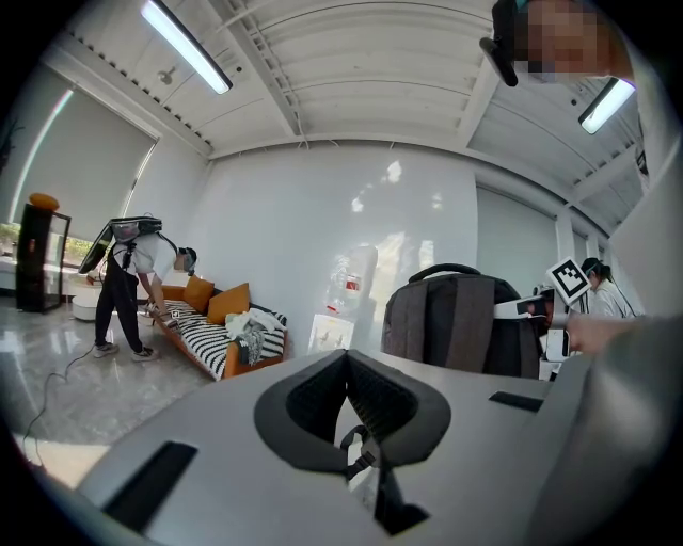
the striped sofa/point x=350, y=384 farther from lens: striped sofa
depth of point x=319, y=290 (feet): 5
